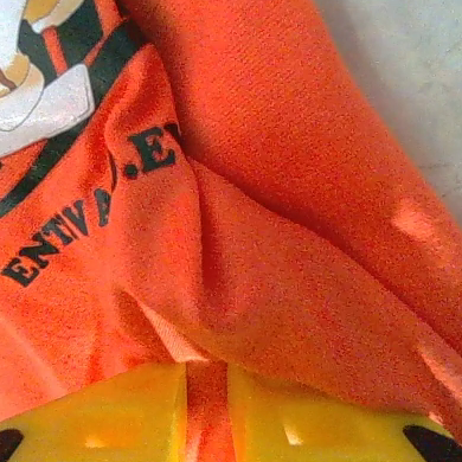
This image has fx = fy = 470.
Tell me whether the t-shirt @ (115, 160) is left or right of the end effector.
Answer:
left
